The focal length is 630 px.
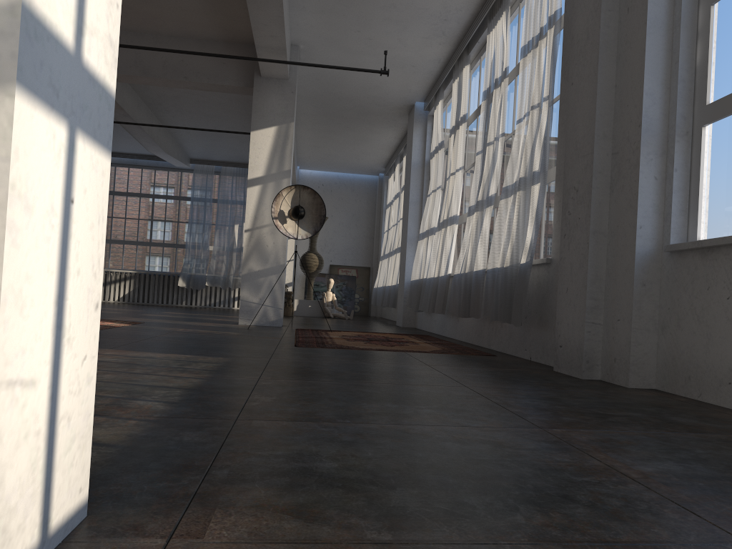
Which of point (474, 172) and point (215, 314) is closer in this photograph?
point (474, 172)

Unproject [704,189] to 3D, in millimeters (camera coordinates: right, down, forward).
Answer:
(1870, -592, 3801)

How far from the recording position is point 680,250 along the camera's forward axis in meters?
3.63

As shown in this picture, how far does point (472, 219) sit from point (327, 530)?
6198mm

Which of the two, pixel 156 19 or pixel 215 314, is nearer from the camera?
pixel 156 19

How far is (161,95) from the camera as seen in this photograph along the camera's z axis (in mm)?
11595

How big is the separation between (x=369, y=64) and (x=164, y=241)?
32.4 feet

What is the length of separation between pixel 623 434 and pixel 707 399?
1317 mm

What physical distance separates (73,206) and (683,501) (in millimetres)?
1453

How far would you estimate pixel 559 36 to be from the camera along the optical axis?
5288 millimetres

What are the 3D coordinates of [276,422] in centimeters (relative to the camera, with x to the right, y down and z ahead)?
(-40, 46, 217)

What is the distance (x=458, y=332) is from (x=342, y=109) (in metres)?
5.69

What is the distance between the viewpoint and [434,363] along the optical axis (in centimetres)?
466

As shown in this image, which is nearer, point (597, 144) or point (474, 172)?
point (597, 144)

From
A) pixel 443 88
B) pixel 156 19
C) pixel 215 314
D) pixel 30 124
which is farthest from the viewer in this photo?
pixel 215 314

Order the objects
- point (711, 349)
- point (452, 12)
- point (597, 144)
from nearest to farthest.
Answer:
point (711, 349) → point (597, 144) → point (452, 12)

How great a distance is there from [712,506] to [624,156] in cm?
298

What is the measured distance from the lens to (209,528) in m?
1.17

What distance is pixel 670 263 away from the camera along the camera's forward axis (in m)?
3.75

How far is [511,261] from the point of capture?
5.51 m

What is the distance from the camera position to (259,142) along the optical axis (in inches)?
348

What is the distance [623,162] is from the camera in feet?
13.2

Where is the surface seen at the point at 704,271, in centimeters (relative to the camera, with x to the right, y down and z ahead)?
(169, -9, 342)
